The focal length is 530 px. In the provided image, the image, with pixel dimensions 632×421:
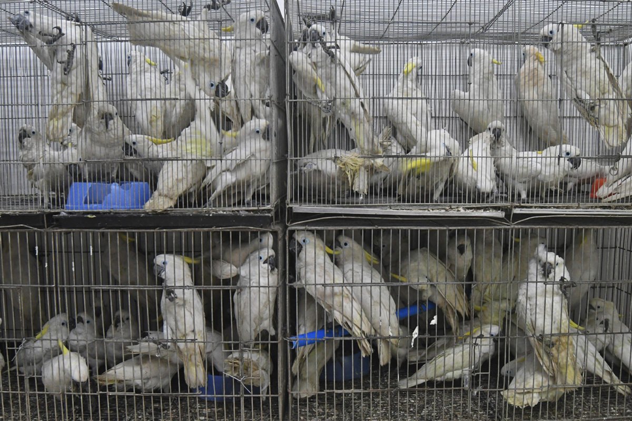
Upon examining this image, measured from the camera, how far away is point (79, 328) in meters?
3.12

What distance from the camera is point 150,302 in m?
3.30

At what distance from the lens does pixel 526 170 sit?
116 inches

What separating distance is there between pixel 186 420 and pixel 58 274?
0.99 m

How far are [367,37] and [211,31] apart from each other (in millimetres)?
1053

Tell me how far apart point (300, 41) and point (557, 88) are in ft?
5.96

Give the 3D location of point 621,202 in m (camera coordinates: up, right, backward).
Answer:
(0.04, 1.65, -2.88)

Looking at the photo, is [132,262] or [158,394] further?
[132,262]

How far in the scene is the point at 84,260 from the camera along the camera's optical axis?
3691 millimetres

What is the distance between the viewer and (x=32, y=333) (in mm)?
3287

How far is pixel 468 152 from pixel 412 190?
0.38 metres

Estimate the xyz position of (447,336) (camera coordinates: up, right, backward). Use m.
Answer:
(-0.66, 0.69, -2.78)

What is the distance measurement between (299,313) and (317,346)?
207 millimetres

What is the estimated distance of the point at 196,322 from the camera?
2791mm

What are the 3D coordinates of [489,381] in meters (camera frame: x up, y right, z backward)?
(-0.95, 0.96, -2.96)

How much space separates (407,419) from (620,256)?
1.97 meters

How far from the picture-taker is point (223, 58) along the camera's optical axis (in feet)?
9.52

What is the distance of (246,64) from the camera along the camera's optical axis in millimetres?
2967

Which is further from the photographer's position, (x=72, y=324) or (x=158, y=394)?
(x=72, y=324)

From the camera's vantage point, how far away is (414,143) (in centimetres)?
315
